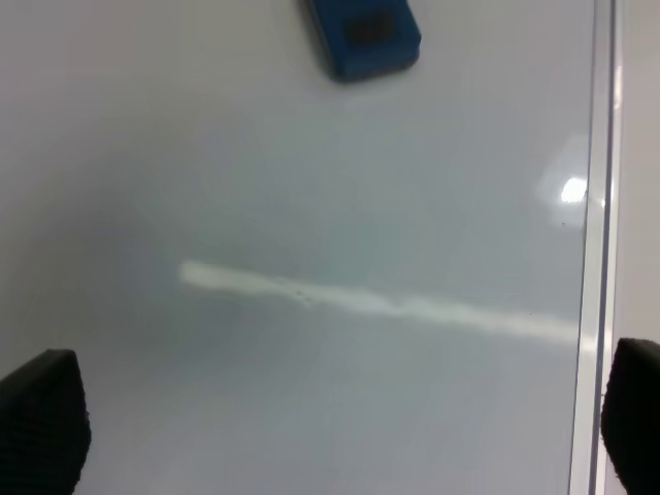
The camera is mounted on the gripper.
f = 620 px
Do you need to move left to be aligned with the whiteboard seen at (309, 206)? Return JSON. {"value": true}
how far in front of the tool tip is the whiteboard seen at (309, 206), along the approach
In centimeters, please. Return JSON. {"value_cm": 23.4}
